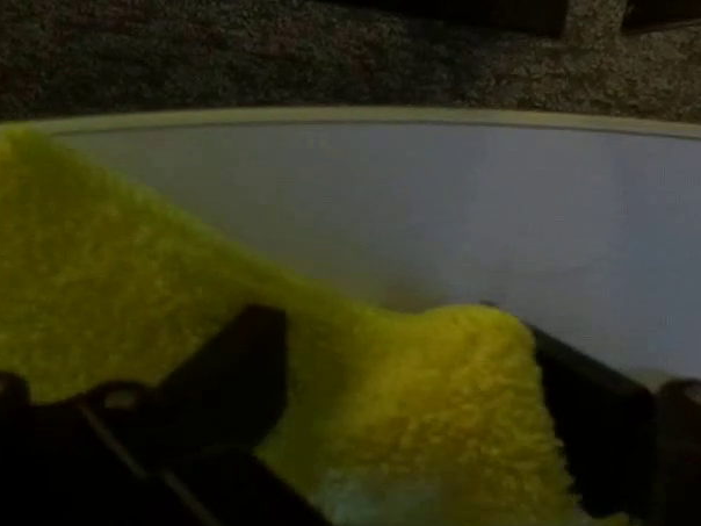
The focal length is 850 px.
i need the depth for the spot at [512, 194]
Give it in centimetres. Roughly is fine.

17 cm.

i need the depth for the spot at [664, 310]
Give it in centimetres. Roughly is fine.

18 cm.

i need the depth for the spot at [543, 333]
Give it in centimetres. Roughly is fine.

17 cm.

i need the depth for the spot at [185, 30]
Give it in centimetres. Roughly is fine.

87 cm.

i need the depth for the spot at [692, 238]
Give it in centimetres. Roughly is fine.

18 cm.

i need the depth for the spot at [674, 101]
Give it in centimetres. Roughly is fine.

98 cm.

